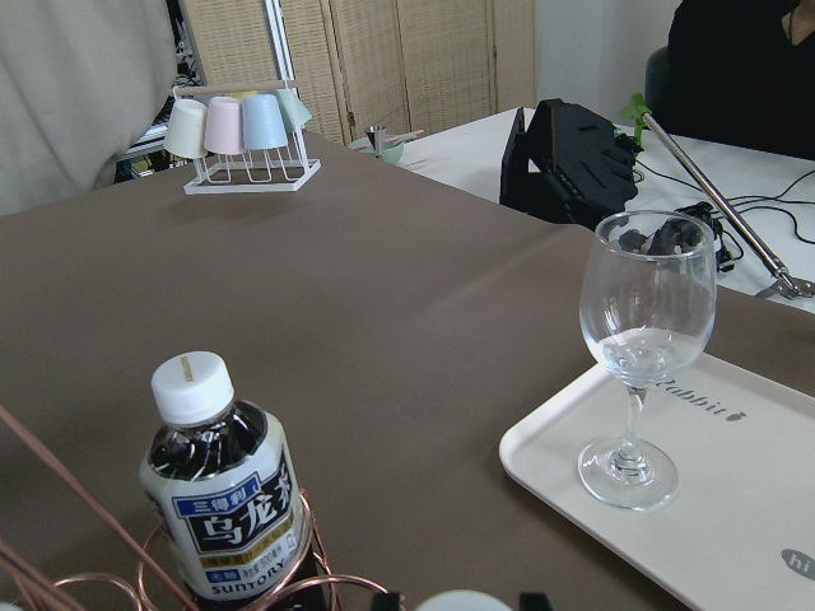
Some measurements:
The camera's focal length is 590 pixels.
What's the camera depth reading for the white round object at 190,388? 23.4 centimetres
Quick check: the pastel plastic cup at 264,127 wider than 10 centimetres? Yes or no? no
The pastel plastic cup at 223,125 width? 6.2 centimetres
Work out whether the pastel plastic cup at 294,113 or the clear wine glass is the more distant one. the pastel plastic cup
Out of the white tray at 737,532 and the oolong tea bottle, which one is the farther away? the white tray
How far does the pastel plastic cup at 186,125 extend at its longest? 9.8 centimetres
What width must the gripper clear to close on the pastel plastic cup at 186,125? 6.6 centimetres
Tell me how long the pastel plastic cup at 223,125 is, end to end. 9.4 centimetres
